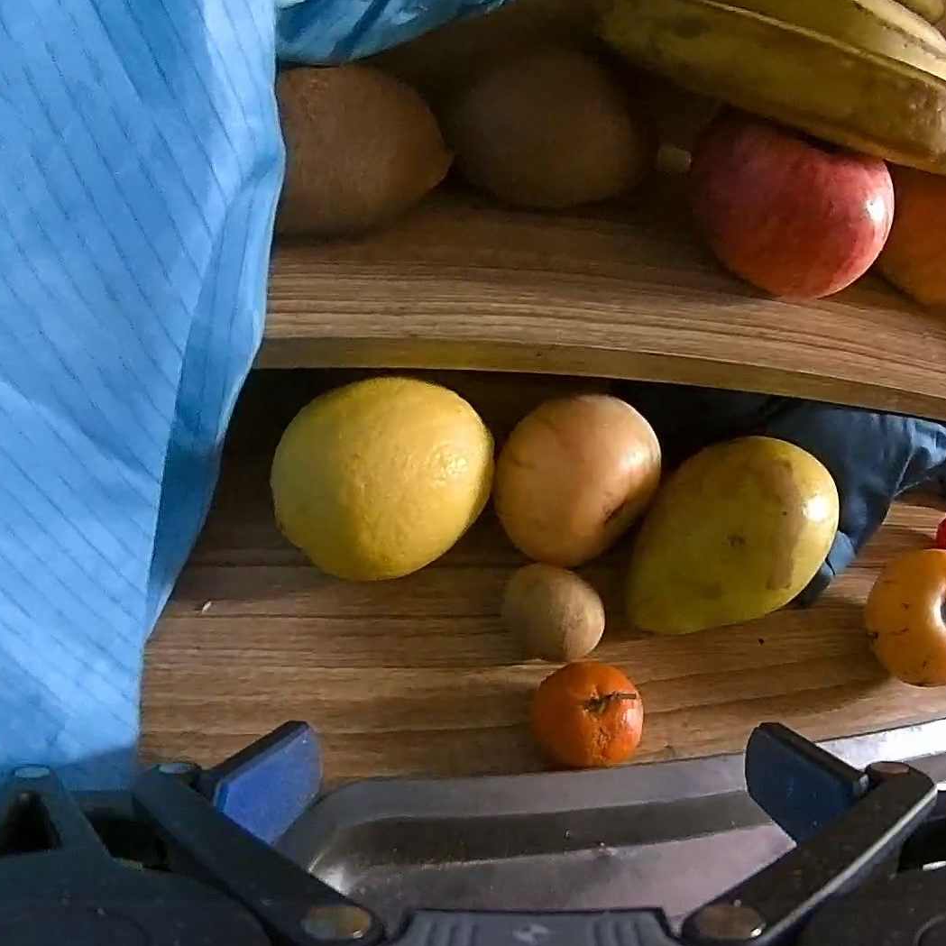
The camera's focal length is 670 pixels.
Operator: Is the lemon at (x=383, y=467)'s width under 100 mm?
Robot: yes
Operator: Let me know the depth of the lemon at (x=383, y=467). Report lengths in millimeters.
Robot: 159 mm.
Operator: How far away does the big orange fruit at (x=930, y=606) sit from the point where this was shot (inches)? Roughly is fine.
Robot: Maybe 7 in.
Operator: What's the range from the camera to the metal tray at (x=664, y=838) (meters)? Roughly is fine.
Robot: About 0.17 m.
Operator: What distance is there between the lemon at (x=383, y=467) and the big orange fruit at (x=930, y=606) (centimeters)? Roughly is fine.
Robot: My estimate is 17 cm.
